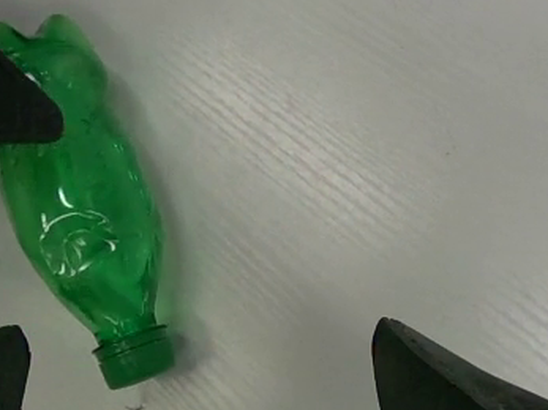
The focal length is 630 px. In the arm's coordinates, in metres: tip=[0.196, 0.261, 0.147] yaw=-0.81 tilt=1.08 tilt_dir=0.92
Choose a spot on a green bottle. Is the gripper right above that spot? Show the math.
Green bottle: at (84, 227)
Going straight down, the gripper lands at: (293, 350)
Error right in the image ≈ -0.076 m
Error up in the image ≈ 0.050 m
Image right, in the arm's axes = (cos(yaw), sin(yaw)) = (cos(-0.81), sin(-0.81)) = (0.689, -0.724)
Image up, in the arm's axes = (-sin(yaw), cos(yaw)) = (0.724, 0.689)
Move = error right * image right + error up * image up = -0.076 * (0.689, -0.724) + 0.050 * (0.724, 0.689) = (-0.016, 0.089) m
New position = tip + move = (0.196, 0.261) + (-0.016, 0.089) = (0.180, 0.350) m
Length of the move = sqrt((-0.016)^2 + 0.089^2) = 0.090 m
Lined up (within 0.02 m)? 0.090 >= 0.02, so no
